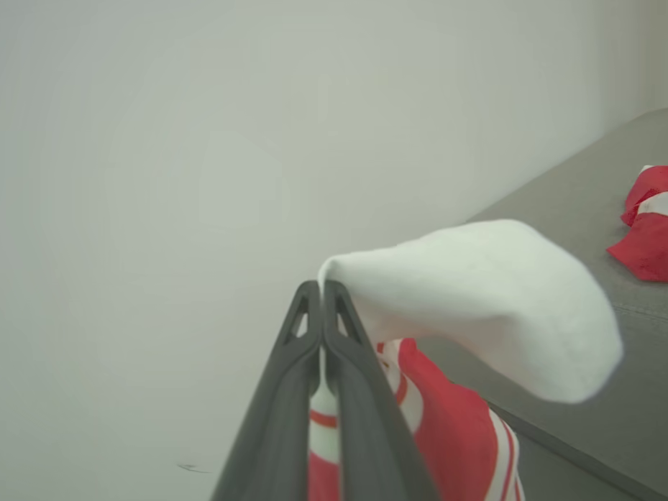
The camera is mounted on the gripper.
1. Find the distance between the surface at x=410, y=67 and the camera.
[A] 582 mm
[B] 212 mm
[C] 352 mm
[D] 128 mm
[A]
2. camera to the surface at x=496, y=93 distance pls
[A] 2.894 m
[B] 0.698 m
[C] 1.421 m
[B]
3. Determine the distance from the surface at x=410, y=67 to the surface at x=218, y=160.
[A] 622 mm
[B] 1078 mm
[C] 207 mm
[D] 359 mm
[D]
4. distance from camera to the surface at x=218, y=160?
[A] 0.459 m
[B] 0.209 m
[A]
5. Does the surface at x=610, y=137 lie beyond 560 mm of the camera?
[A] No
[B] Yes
[B]
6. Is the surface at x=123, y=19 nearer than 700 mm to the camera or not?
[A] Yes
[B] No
[A]
